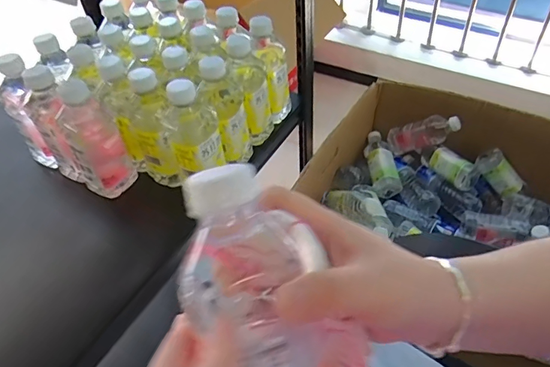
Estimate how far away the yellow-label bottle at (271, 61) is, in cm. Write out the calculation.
Edge pixels: (258, 15), (287, 115)
True size ≈ 15.7 cm
Apparent size = sqrt((287 - 258)^2 + (115 - 15)^2) = 104 px
Focal length ≈ 440 px
Distance from the camera = focal length * true size / apparent size = 440 * 15.7 / 104 = 66.4 cm
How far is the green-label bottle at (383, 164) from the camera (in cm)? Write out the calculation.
Edge pixels: (371, 131), (390, 197)
True size ≈ 15.9 cm
Apparent size = sqrt((390 - 371)^2 + (197 - 131)^2) = 69 px
Distance from the camera = focal length * true size / apparent size = 440 * 15.9 / 69 = 101.4 cm
